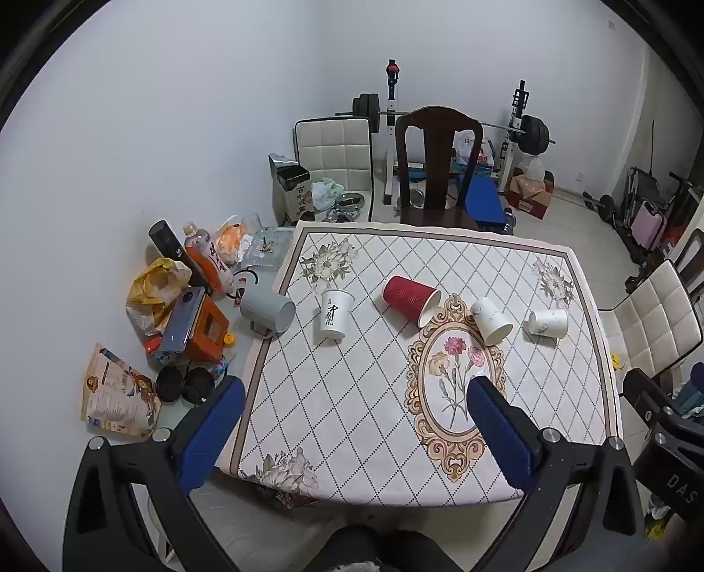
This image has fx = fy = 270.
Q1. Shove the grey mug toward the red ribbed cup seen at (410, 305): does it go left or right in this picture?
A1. right

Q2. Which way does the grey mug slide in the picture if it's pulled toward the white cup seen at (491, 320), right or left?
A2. right

